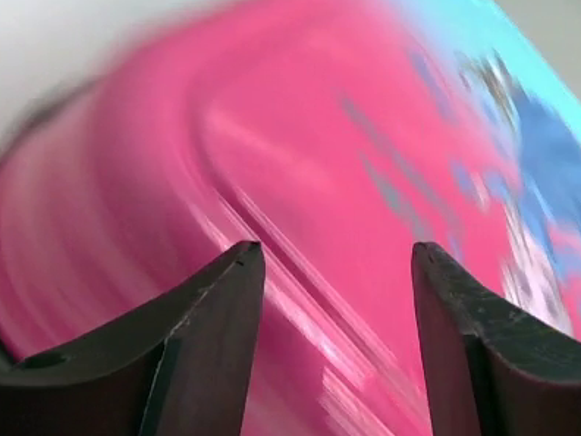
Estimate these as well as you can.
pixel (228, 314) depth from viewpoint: 11.5 cm
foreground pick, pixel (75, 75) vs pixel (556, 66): Pixel (75, 75)
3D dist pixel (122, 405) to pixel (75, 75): 37.8 cm
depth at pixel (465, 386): 7.6 cm
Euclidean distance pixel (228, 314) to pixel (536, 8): 61.0 cm
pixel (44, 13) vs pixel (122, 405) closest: Pixel (122, 405)
